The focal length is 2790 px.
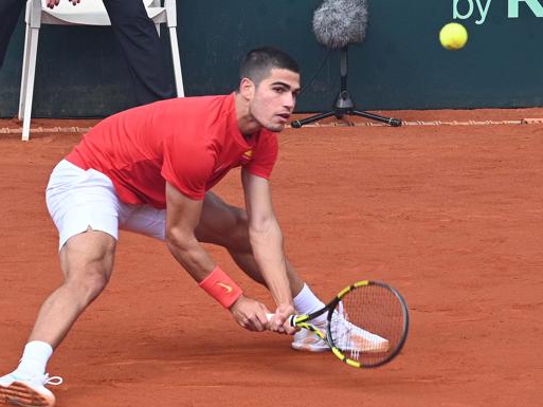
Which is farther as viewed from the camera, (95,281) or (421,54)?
(421,54)

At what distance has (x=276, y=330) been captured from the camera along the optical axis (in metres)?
8.89

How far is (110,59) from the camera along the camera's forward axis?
20.3 m

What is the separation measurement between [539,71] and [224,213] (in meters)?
11.4

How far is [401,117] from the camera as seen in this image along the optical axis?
20.8m

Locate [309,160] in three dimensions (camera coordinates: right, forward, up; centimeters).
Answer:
(24, 1764, 27)

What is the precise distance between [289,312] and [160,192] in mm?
968

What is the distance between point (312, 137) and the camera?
19298mm

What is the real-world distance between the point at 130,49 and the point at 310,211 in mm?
3737

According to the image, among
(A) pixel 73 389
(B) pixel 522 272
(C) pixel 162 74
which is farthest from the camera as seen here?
(C) pixel 162 74

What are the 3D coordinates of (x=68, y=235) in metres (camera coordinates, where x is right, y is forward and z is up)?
(-0.66, 9.08, -0.10)

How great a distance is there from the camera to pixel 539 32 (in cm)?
2077

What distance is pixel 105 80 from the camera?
2042 centimetres

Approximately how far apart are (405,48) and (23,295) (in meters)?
9.73

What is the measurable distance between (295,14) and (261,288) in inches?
356

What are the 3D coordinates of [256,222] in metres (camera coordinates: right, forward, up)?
(-0.05, 9.54, -0.07)

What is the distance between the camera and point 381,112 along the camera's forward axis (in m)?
21.0

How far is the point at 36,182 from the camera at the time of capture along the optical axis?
16.2 metres

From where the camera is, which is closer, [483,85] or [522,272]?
[522,272]

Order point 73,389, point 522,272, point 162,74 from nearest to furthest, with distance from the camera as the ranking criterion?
point 73,389 < point 522,272 < point 162,74

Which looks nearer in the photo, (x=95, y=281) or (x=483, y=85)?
(x=95, y=281)

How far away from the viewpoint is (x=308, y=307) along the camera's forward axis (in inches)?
391

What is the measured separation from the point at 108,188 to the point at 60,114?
11.1m
